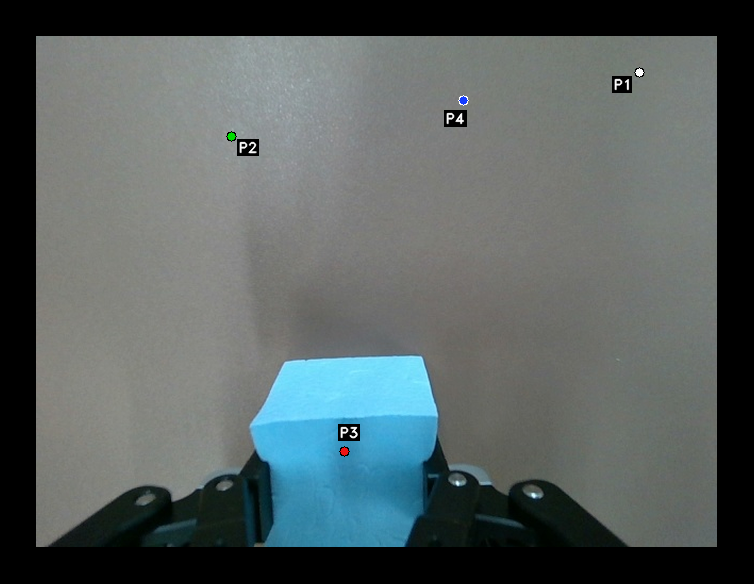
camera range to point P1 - 16.5 cm
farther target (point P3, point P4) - Point P4
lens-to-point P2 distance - 16.5 cm
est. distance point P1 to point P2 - 16.7 cm
